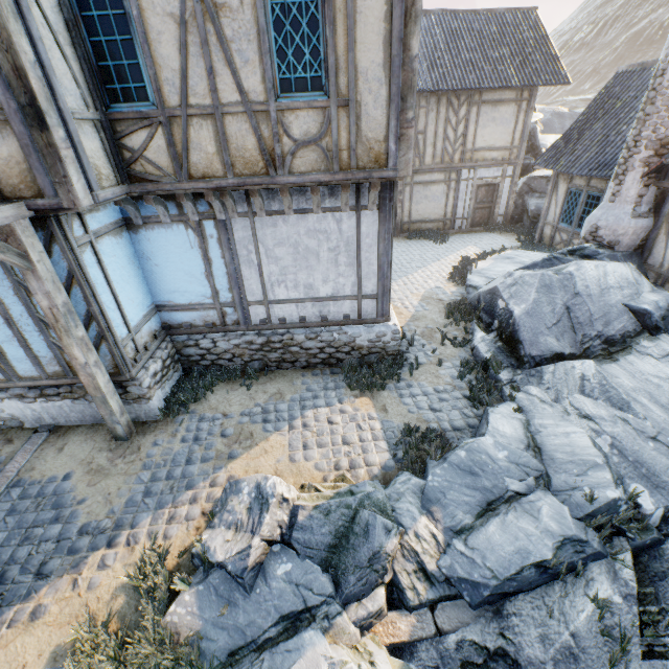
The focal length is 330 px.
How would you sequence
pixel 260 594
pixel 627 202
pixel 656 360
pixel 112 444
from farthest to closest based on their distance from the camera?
pixel 627 202 > pixel 656 360 > pixel 112 444 > pixel 260 594

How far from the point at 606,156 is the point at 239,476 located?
14001 millimetres

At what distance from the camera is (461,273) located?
11484mm

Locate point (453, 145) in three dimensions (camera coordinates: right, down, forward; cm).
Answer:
(525, -835, 1480)

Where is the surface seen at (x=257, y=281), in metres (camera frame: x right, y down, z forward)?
(-1.58, -1.08, 6.86)

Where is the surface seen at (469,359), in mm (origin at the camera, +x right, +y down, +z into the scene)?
(2953, 536, 7297)

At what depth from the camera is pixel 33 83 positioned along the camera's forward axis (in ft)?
12.3

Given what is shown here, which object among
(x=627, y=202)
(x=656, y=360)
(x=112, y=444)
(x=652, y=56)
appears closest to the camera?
(x=112, y=444)

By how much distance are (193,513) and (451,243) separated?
14536mm

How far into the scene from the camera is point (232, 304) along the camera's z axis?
7.08 meters

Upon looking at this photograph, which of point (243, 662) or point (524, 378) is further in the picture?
point (524, 378)

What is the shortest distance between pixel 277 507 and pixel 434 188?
50.8 ft

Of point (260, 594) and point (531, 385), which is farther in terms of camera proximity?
point (531, 385)

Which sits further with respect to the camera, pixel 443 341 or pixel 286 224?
pixel 443 341

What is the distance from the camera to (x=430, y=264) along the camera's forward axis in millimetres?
13117

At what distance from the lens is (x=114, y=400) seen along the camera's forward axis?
582 centimetres

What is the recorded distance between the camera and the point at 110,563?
14.4ft

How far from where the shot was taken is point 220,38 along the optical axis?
4418 mm

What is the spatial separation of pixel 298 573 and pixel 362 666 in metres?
1.06

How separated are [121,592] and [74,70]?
6.61 m

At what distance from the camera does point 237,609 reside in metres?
3.62

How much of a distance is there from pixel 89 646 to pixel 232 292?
5.43 meters

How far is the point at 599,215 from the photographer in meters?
9.59
